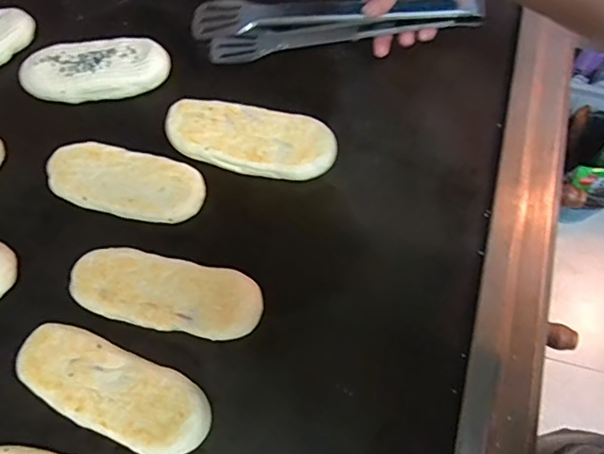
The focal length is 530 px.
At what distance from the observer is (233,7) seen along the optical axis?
1.725ft

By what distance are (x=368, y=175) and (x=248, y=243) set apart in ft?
0.44

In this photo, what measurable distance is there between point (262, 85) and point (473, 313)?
30.8cm

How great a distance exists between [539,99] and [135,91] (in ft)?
1.35

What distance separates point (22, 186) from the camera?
1.700 ft

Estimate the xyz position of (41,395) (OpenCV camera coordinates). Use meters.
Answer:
(-0.204, 0.131, 0.429)

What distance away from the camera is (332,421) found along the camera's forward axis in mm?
433

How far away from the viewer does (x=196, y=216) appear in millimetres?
497

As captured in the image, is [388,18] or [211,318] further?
[388,18]

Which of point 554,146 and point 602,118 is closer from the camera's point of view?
point 554,146

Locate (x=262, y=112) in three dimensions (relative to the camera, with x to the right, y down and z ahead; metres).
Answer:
(-0.039, -0.112, 0.518)

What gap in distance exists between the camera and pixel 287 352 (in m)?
0.45

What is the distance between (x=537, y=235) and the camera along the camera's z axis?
1.555 feet

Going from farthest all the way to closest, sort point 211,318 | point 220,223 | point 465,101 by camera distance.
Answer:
point 465,101
point 220,223
point 211,318

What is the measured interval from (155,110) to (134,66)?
0.05m

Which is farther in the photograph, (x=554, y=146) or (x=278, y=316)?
(x=554, y=146)

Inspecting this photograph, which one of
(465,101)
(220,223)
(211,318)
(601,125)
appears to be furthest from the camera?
(601,125)

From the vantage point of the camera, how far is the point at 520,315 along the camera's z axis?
457 mm

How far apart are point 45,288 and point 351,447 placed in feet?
0.98

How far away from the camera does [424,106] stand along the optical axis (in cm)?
54.2

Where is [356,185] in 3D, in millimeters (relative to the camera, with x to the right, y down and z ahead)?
(52, -40, 509)

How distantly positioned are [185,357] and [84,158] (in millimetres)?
210

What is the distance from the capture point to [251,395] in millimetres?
436
